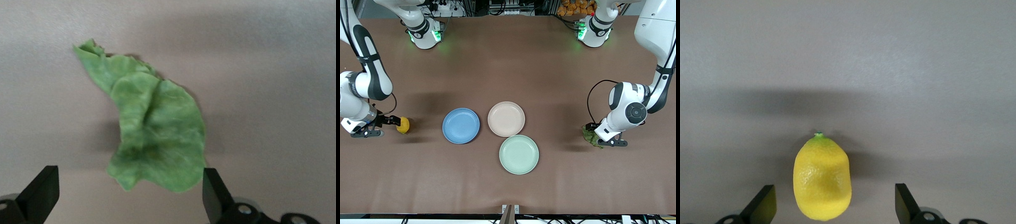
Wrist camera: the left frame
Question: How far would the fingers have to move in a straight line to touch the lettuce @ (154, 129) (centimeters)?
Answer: About 4.6 cm

